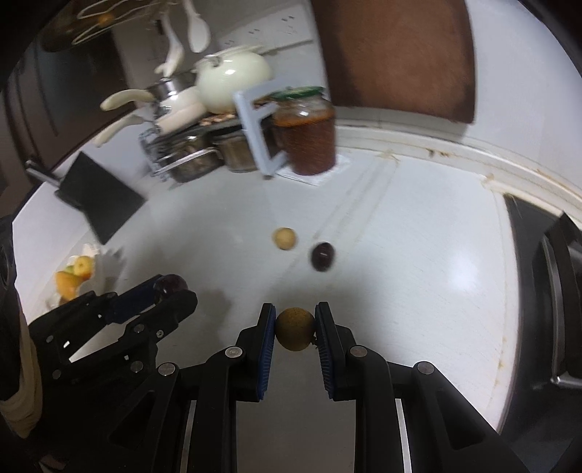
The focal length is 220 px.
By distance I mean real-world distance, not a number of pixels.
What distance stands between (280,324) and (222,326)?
0.405 feet

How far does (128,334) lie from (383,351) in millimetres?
179

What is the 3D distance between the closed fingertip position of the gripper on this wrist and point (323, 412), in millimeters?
88

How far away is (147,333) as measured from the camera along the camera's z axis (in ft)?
0.30

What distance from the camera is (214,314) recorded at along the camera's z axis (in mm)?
220

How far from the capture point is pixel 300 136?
1.024ft

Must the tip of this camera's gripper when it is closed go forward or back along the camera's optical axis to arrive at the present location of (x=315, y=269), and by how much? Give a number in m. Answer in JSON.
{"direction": "forward", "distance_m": 0.105}

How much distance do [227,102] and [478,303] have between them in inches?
18.82

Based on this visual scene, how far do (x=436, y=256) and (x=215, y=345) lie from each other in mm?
246

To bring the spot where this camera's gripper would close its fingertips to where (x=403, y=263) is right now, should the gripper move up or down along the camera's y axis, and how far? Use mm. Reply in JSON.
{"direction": "up", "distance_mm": 23}

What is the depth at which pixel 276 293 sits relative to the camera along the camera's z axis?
224mm

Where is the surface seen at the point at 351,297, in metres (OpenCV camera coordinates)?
(0.054, 0.044, 0.202)

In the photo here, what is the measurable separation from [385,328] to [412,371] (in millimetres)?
115

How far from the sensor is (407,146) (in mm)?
351

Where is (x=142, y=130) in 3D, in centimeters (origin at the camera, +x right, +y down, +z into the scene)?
(-45.2, -35.6, 48.2)

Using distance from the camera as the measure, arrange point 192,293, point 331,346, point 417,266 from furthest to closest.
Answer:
point 417,266 → point 192,293 → point 331,346

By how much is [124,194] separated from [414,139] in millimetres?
660

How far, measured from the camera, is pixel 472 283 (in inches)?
6.83

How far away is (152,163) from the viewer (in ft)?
1.66

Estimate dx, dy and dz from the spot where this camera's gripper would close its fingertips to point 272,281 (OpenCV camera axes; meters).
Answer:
(-0.024, -0.003, 0.106)

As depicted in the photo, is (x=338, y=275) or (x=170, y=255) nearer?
(x=338, y=275)

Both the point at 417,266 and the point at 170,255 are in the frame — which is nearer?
the point at 417,266

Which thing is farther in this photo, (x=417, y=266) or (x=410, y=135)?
(x=410, y=135)

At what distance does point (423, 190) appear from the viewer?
28.7cm

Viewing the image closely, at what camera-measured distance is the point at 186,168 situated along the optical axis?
468 millimetres

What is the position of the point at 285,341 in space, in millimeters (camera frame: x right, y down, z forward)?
(-4, 47, 109)

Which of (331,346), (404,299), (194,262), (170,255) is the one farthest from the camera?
(170,255)
